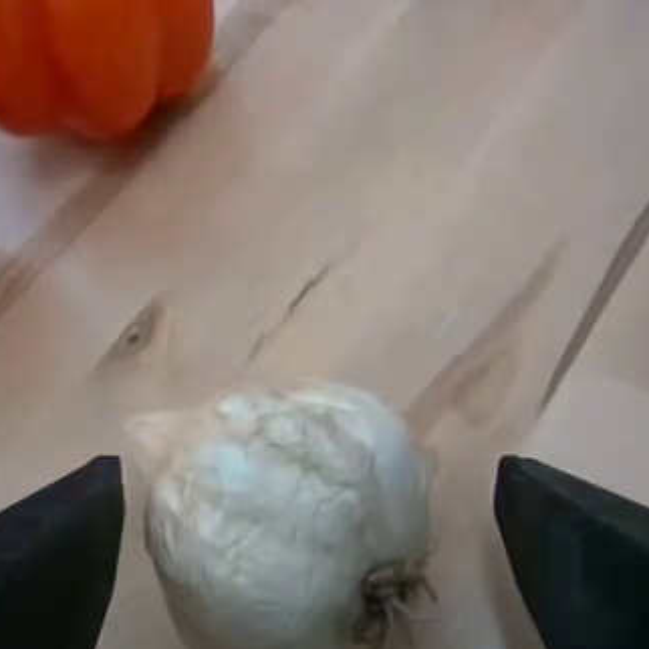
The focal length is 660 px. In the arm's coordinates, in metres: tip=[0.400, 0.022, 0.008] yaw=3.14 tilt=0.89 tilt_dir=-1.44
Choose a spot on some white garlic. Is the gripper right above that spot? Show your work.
White garlic: pixel (285, 518)
Going straight down, the gripper lands at: (313, 482)
Offset right in the image ≈ -0.002 m
Offset up in the image ≈ -0.013 m
Image right, in the arm's axes = (cos(yaw), sin(yaw)) = (cos(3.14), sin(3.14)) = (-1.000, 0.002)
Image up, in the arm's axes = (-sin(yaw), cos(yaw)) = (-0.002, -1.000)
Move = offset right · image right + offset up · image up = -0.002 · (-1.000, 0.002) + (-0.013) · (-0.002, -1.000) = (0.002, 0.013) m
Goal = tip + move = (0.400, 0.022) + (0.002, 0.013) = (0.402, 0.035) m
Distance to move = √(0.002² + 0.013²) = 0.013 m
Lined up (within 0.02 m)? 0.013 < 0.02, so yes
